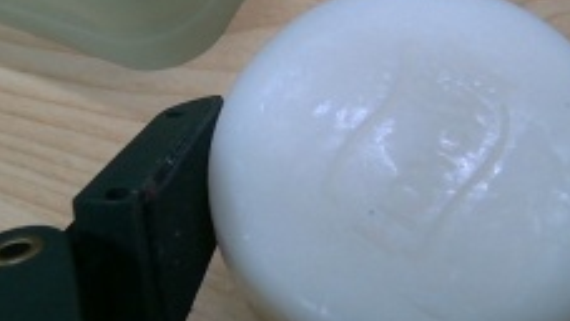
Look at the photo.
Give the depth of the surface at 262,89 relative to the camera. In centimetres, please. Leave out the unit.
8
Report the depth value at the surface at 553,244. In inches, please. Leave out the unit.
3
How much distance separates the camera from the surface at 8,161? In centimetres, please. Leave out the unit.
15
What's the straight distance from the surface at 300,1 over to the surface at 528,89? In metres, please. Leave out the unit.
0.10
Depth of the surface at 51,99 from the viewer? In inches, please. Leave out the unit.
6
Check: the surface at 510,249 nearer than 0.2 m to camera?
yes
